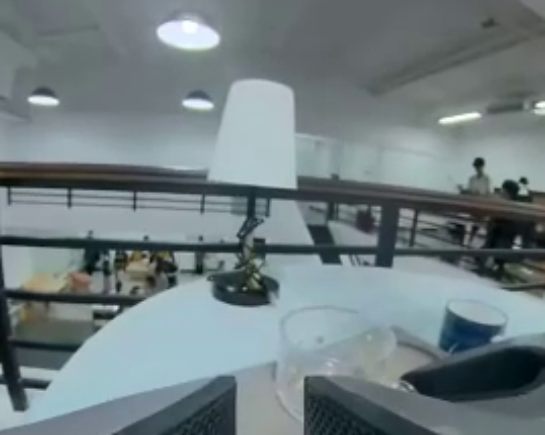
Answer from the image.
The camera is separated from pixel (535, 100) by 4.38 m.
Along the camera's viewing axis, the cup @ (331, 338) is 0.22 m out.
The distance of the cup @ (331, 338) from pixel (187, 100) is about 5.32 m.
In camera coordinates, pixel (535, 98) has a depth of 4.42 m.
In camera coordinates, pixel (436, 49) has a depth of 4.27 m.
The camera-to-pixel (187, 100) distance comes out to 4.90 m.
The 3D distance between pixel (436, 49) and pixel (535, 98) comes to 2.22 m.
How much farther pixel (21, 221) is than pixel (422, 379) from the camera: 4.78 m.
